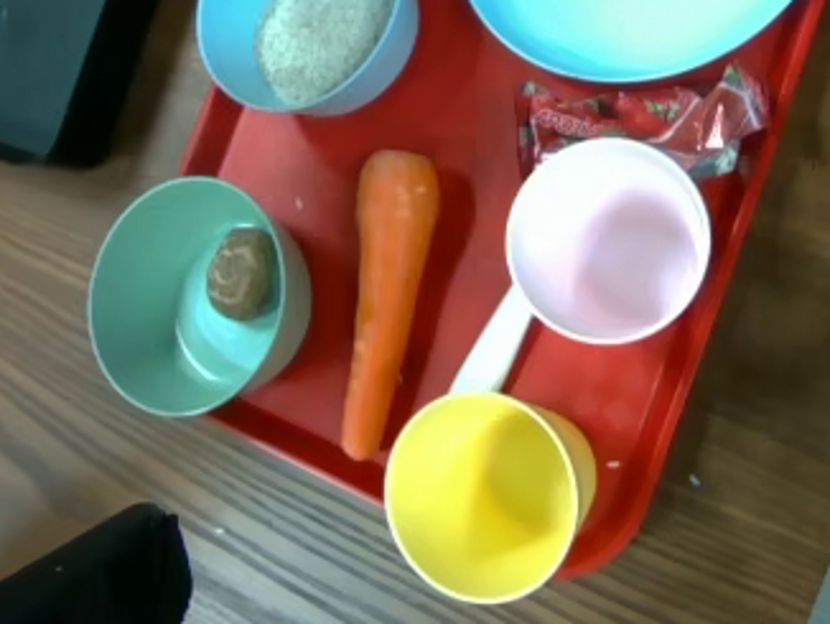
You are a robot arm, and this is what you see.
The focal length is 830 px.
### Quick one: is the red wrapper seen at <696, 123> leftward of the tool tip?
No

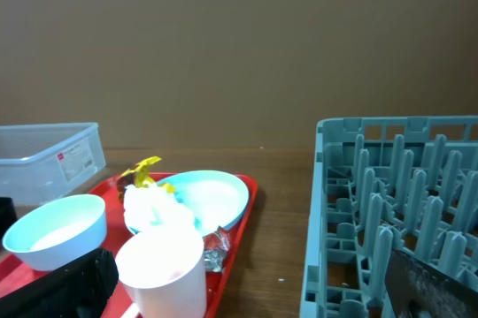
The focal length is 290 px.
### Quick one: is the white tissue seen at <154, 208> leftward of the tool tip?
Yes

